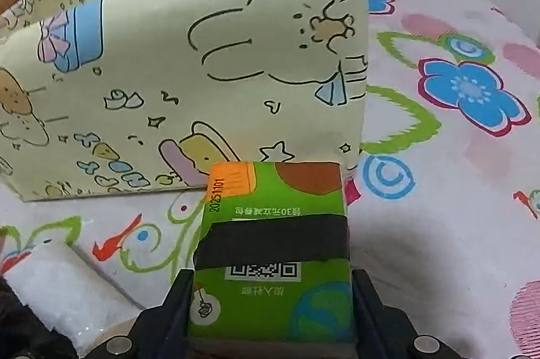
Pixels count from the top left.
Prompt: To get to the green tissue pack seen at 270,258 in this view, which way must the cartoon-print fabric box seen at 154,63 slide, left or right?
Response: Right

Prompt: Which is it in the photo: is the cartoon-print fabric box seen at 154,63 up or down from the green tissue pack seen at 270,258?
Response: Up

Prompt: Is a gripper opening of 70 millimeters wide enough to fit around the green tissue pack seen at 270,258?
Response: Yes

